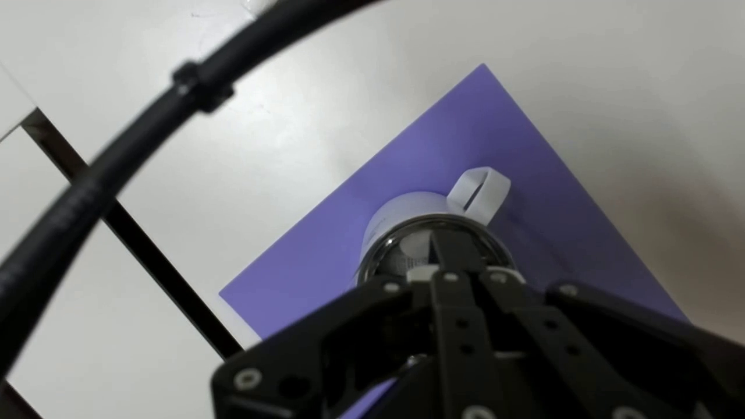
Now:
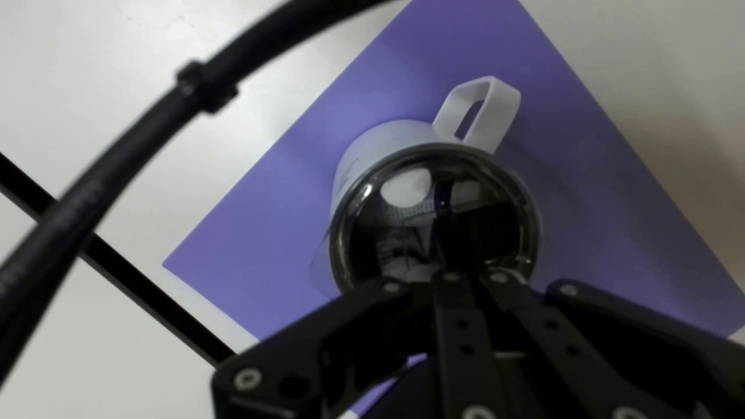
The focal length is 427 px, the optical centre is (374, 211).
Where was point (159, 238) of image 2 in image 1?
[220, 270]
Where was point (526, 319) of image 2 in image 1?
on the gripper
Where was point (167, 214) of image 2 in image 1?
[230, 251]
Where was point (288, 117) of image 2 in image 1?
[333, 183]
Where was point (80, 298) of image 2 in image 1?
[150, 314]
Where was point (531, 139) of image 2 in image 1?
[529, 214]
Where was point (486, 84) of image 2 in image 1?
[486, 172]
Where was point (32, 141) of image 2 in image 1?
[138, 186]
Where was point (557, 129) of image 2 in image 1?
[551, 208]
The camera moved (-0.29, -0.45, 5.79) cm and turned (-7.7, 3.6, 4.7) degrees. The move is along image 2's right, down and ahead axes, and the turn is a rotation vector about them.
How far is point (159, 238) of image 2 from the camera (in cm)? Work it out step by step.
Match in image 1: (220, 270)
Lens distortion: small
Corrected for the turn = (220, 270) rotated by (7.7, -3.6, -4.7) degrees = (194, 227)
Shift in x = 194 - 159 = 35 px
Pixels from centre = 194 - 374 = -180 px
Depth = (focal length * move right - pixels from centre * move ahead) / shift = (427 * (-0.29) - (-180) * 5.79) / 35 = (-123.83 - (-1042.2)) / 35 = 918.37 / 35 = 26.2 cm
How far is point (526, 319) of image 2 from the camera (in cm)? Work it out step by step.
Match in image 1: it moves with the camera, so can't triangulate
Depth by eye: about 10.1 cm
